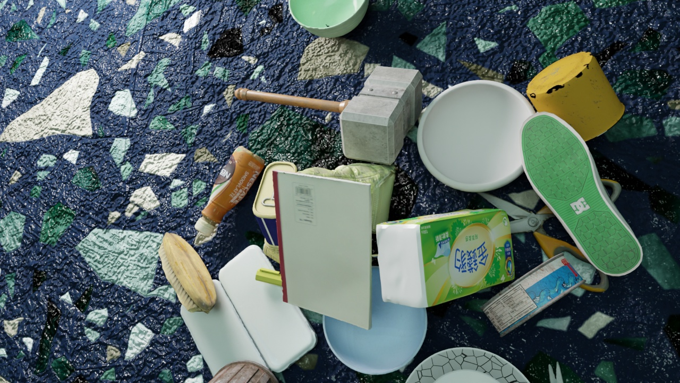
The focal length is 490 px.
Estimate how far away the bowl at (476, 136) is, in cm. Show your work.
Edges: (421, 114), (534, 113)
True span: about 17.4 cm
Span in pixels = sqrt((534 - 421)^2 + (114 - 113)^2) = 113 px
Distance from the camera = focal length * true span / span in pixels = 490 * 17.4 / 113 = 75.5 cm
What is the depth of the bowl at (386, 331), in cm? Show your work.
Edges: (421, 307), (358, 372)
True span: about 13.3 cm
Span in pixels = sqrt((421 - 358)^2 + (372 - 307)^2) = 91 px
Distance from the camera = focal length * true span / span in pixels = 490 * 13.3 / 91 = 71.6 cm
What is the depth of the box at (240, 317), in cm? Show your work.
Edges: (220, 269), (284, 369)
True span: about 19.7 cm
Span in pixels = sqrt((284 - 220)^2 + (369 - 269)^2) = 119 px
Distance from the camera = focal length * true span / span in pixels = 490 * 19.7 / 119 = 81.1 cm
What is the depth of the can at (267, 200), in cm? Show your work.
Edges: (286, 161), (265, 242)
True span: about 13.4 cm
Span in pixels = sqrt((286 - 265)^2 + (242 - 161)^2) = 84 px
Distance from the camera = focal length * true span / span in pixels = 490 * 13.4 / 84 = 78.2 cm
